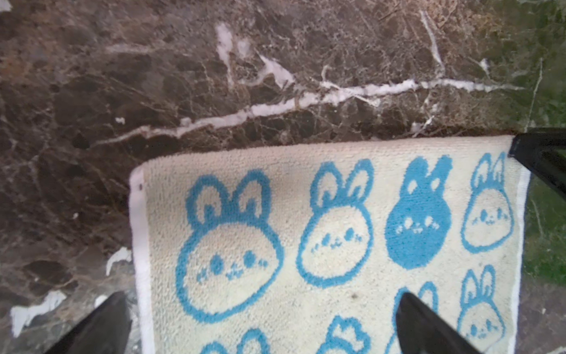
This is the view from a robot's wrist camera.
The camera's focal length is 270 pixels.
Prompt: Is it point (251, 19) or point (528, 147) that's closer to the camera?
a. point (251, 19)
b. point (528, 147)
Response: a.

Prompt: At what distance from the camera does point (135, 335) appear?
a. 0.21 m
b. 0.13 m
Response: b.

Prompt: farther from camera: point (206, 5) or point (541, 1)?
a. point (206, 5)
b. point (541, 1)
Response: b.

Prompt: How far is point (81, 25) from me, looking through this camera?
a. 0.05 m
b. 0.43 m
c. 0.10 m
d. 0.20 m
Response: c.

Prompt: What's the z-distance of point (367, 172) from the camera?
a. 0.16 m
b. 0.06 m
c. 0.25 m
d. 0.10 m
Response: a.

